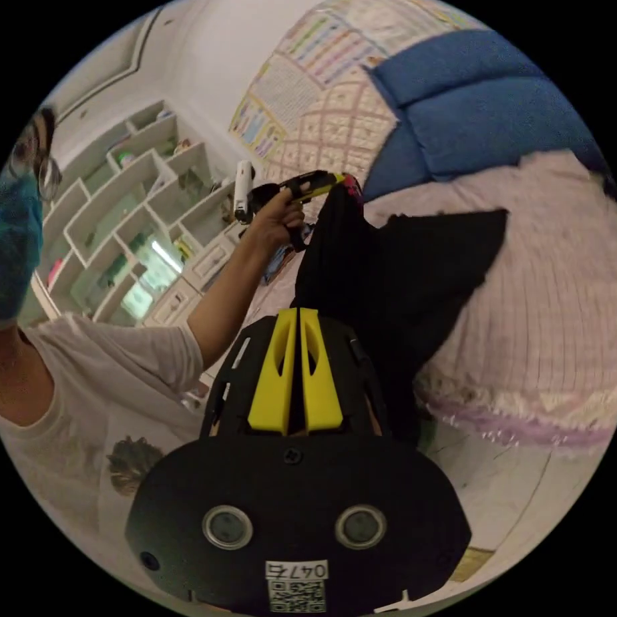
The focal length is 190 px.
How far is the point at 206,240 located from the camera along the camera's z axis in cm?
239.7

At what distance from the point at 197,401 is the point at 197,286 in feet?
4.06

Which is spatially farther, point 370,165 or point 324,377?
point 370,165

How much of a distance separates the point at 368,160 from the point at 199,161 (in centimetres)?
241.7

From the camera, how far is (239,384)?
0.07 m

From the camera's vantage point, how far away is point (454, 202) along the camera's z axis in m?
0.46

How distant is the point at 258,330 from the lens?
98mm

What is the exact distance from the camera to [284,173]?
1174mm

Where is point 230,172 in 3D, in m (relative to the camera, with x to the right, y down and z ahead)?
(-0.933, -1.627, 1.800)

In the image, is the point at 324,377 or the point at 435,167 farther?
the point at 435,167

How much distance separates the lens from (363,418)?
0.193 feet

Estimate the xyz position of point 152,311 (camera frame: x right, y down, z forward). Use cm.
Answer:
(-149.9, 1.9, 144.4)

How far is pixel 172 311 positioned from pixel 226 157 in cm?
181.4

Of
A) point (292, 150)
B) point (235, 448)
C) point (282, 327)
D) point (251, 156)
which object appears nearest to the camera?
point (235, 448)

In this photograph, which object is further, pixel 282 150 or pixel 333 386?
pixel 282 150

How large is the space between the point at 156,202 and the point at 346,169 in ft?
6.50

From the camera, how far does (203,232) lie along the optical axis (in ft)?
7.79

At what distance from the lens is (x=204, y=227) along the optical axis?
237.0 cm

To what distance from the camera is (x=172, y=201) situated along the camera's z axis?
5.643 ft

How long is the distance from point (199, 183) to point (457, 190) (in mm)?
3121

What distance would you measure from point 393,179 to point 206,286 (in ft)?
5.67

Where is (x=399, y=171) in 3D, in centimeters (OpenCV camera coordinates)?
(42.8, -64.4, 69.1)

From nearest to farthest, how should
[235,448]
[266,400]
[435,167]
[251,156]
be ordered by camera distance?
[235,448] < [266,400] < [435,167] < [251,156]
